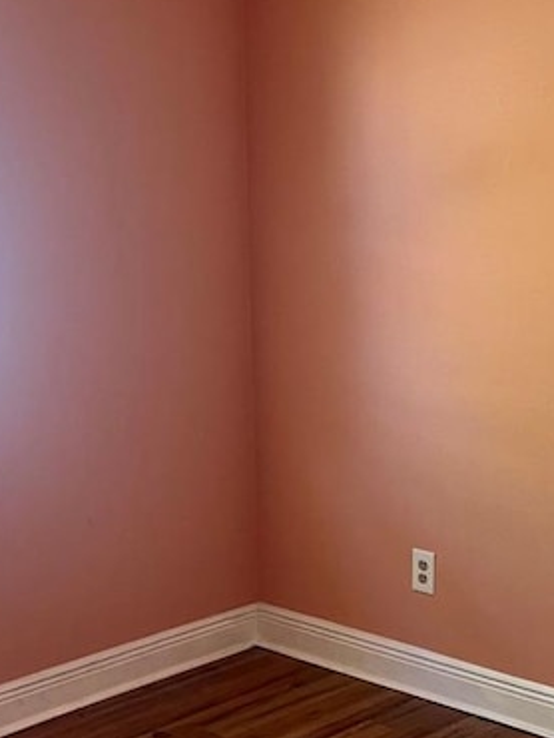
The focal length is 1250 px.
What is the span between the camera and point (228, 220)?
4.06 meters

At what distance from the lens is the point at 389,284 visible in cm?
372

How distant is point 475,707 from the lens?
3600 mm

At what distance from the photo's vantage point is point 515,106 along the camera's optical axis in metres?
3.34

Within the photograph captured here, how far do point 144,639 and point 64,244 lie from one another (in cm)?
125

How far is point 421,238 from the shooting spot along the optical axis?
361 centimetres

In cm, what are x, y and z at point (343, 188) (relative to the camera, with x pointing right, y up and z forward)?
(20, 54, 381)

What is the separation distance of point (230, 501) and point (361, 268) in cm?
92

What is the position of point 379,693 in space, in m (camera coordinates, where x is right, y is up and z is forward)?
(0.31, -0.99, 3.78)

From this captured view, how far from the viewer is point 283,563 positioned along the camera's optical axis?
415 centimetres

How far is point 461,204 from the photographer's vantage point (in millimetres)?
3498

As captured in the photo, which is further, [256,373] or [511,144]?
[256,373]

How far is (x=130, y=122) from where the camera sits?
374 cm

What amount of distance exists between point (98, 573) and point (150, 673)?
1.31 ft

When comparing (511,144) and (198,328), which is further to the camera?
(198,328)

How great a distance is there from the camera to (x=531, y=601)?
3449 mm

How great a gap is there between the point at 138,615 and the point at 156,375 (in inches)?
29.5

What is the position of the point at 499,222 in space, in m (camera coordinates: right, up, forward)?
(0.60, 0.40, 3.41)

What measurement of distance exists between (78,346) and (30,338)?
0.17m

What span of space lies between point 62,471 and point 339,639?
1.05 meters
